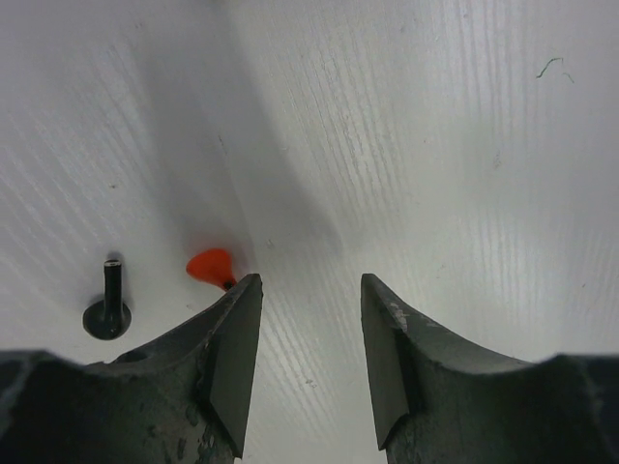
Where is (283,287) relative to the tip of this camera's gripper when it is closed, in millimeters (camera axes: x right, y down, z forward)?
(-11, 5, 13)

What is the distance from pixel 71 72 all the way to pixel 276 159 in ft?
0.21

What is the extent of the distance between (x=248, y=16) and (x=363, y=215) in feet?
0.27

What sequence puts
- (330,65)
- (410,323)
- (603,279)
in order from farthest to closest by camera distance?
(603,279) > (330,65) > (410,323)

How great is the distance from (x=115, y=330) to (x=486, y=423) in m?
0.14

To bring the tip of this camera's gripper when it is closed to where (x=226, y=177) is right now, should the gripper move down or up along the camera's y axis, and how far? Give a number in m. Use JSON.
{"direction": "up", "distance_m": 0.038}

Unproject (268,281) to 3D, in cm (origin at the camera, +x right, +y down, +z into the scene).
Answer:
(-2.0, 2.1, 15.8)

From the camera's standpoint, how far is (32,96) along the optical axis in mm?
104

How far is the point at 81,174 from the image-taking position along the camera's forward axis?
0.387ft

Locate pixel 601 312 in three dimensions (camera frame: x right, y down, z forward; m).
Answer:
(0.179, 0.051, 0.234)

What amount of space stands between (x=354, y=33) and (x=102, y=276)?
0.12 metres

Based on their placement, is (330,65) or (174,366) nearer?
(174,366)

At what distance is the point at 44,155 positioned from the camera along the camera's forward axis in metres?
0.11

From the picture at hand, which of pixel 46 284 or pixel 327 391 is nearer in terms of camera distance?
pixel 46 284

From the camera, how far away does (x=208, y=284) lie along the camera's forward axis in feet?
0.49

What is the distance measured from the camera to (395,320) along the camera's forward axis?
0.09 meters

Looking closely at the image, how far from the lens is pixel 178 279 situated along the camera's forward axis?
0.15m

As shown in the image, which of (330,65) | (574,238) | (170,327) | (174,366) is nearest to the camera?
(174,366)

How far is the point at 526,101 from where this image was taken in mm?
143

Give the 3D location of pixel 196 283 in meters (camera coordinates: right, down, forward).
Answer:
(-0.047, 0.021, 0.150)

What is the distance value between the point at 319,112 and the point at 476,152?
0.07 metres

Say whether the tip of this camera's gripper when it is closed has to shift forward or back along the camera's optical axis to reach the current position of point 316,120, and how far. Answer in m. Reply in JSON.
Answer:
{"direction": "back", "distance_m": 0.022}

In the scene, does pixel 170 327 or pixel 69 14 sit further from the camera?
pixel 170 327

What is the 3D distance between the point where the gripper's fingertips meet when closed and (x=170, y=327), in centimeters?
6.3

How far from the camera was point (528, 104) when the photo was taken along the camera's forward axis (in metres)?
0.14

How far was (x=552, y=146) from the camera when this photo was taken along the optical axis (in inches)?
6.20

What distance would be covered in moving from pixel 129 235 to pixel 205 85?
2.32 inches
